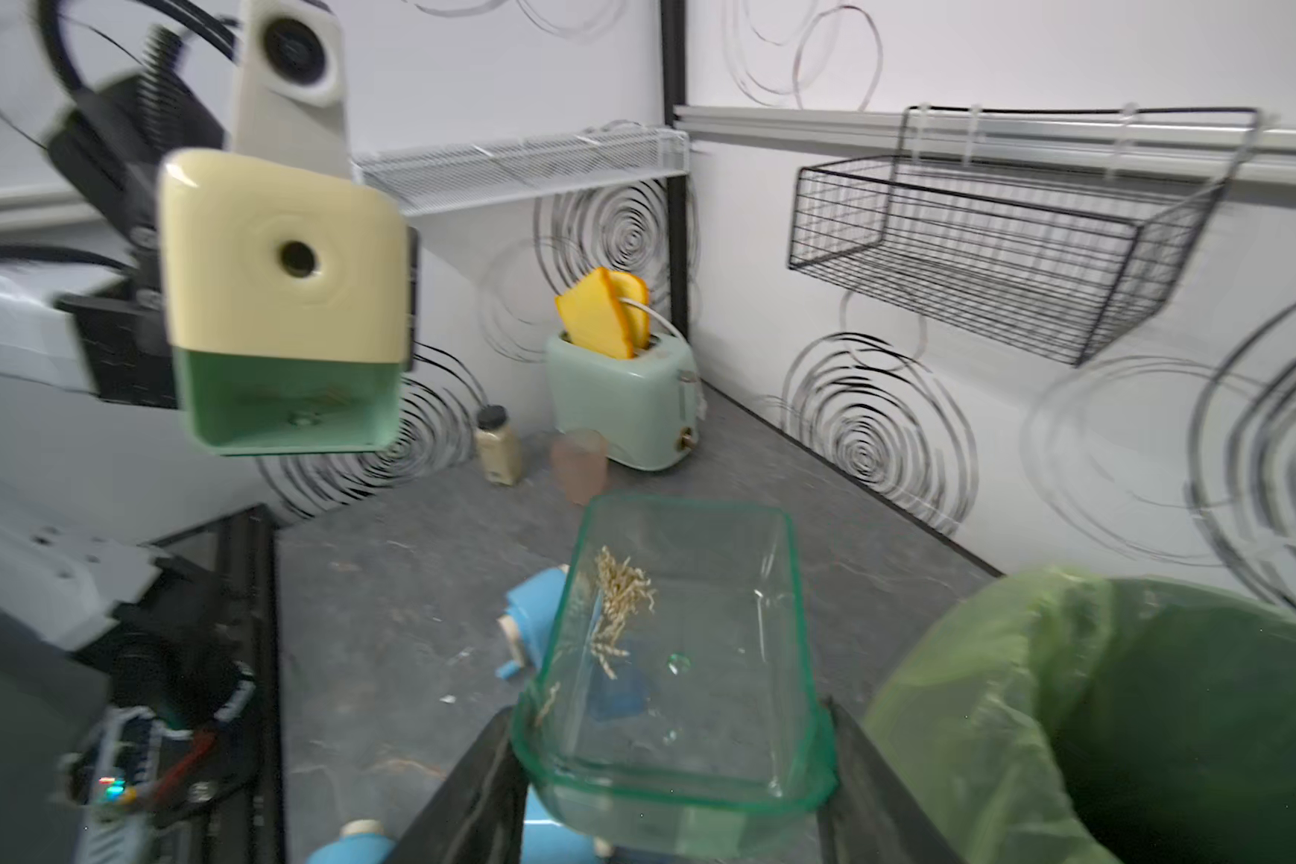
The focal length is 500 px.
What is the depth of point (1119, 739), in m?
0.310
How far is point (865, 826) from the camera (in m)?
0.072
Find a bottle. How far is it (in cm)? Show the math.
Position in the image: (498, 449)
Endpoints: (487, 406), (508, 485)
Size in the image = √((508 − 487)² + (485 − 406)²) = 82 px
Actual size ≈ 11.2 cm
Distance from the camera = focal length × actual size ÷ size in the image = 500 × 11.2 ÷ 82 = 68.3 cm
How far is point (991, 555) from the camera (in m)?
0.624
